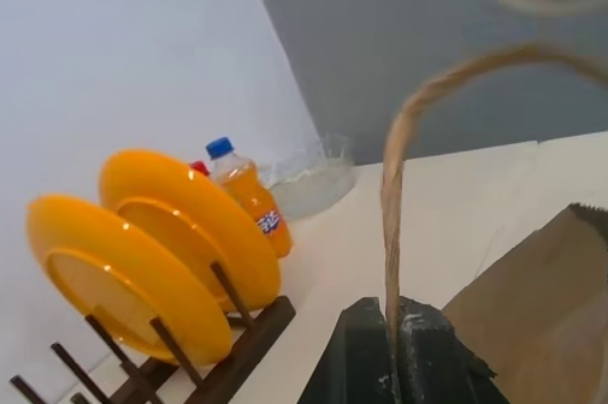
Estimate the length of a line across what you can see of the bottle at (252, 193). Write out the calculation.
True size ≈ 14.1 cm
Opposite edges: (210, 143), (290, 238)
Size in pixels = √((290 - 210)² + (238 - 143)²) = 124 px
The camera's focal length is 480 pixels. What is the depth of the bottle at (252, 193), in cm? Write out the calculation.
Depth = focal length · true size / size in pixels = 480 · 14.1 / 124 = 54.6 cm
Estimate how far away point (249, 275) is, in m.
0.404
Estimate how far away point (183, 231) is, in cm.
37.4
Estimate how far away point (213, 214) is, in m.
0.367
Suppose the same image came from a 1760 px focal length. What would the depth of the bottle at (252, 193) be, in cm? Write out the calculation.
Depth = focal length · true size / size in pixels = 1760 · 14.1 / 124 = 200.1 cm
